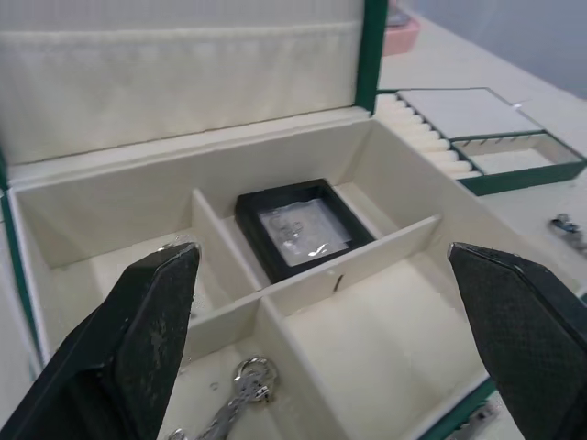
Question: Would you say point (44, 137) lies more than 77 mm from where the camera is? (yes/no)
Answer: yes

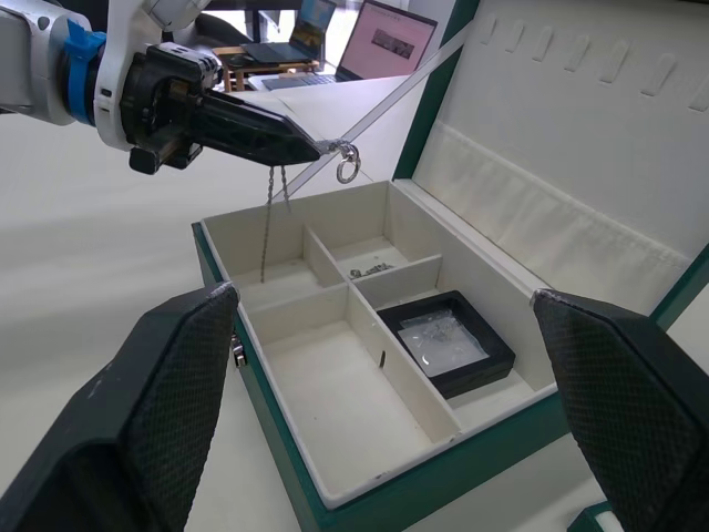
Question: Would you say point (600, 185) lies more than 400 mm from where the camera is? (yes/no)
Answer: no

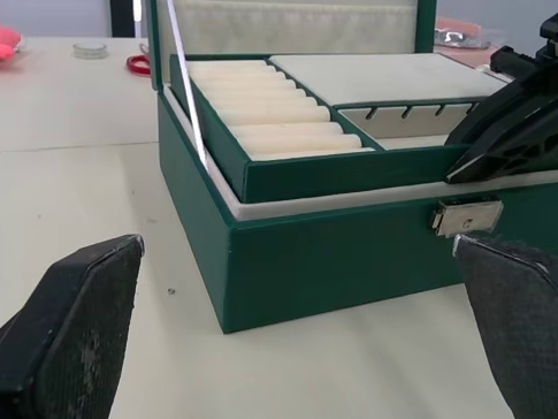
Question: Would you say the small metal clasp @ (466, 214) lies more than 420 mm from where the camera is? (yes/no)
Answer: no

